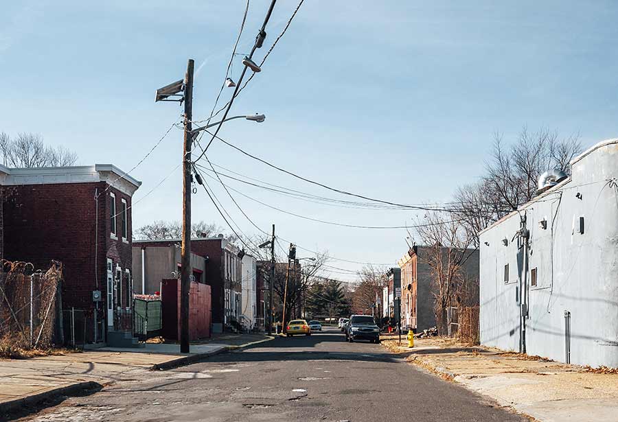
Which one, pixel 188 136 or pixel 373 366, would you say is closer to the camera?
pixel 373 366

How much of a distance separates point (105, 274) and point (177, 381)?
16094mm

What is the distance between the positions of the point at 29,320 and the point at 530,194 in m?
39.2

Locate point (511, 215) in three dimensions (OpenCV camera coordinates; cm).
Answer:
(813, 17, 3033)

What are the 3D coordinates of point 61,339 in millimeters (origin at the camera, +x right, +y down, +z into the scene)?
(-8982, 4659, 27375)

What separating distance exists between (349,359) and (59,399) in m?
13.4

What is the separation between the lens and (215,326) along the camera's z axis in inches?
2269

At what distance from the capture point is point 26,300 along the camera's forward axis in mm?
25688

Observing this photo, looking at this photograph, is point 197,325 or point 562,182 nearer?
point 562,182

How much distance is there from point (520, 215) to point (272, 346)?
14941mm

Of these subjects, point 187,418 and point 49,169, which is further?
point 49,169

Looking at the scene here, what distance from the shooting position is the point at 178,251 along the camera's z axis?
52.8 m

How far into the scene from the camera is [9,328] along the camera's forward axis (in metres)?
24.7

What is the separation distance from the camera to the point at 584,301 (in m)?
20.8

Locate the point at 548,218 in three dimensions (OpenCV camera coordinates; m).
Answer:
(7.82, 0.25, 24.58)

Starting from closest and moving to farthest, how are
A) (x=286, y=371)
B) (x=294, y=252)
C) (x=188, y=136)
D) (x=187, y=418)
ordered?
(x=187, y=418)
(x=286, y=371)
(x=188, y=136)
(x=294, y=252)

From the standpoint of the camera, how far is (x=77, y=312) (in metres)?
30.2

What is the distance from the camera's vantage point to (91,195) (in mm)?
32500

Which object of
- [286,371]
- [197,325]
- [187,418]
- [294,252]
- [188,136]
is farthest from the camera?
[294,252]

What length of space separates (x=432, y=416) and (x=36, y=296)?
1836 centimetres

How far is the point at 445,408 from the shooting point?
12766mm

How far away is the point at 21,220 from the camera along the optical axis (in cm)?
3284

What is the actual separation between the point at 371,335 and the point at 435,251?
17.0m
